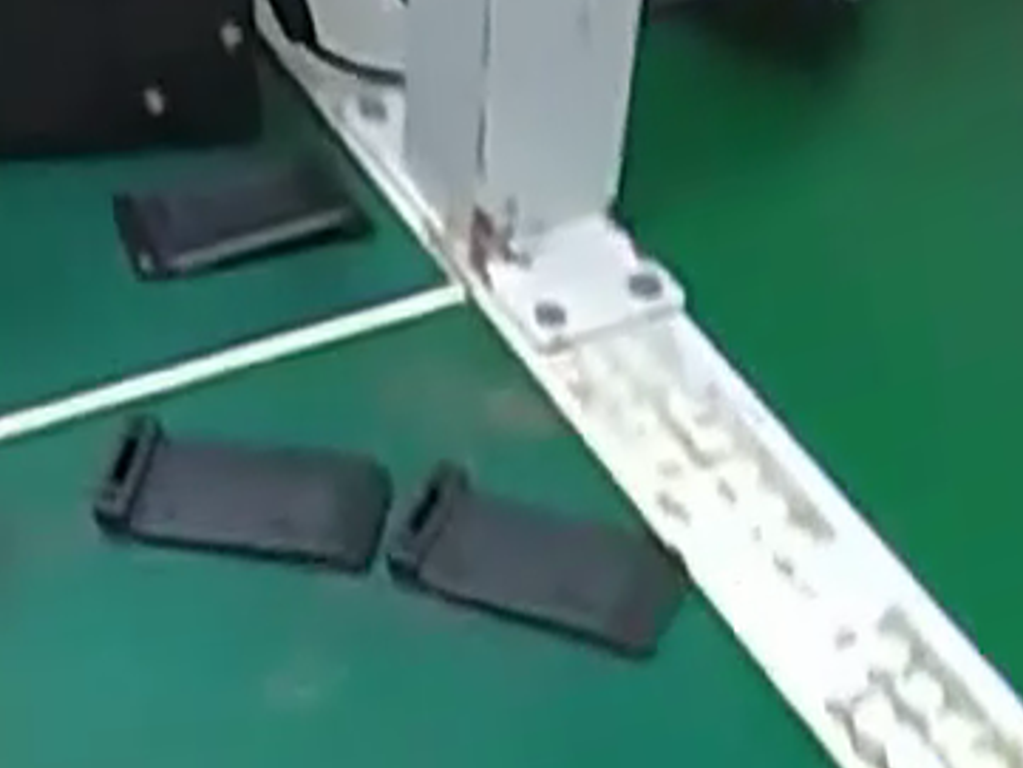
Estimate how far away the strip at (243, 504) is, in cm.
43.2
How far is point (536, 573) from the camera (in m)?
0.418
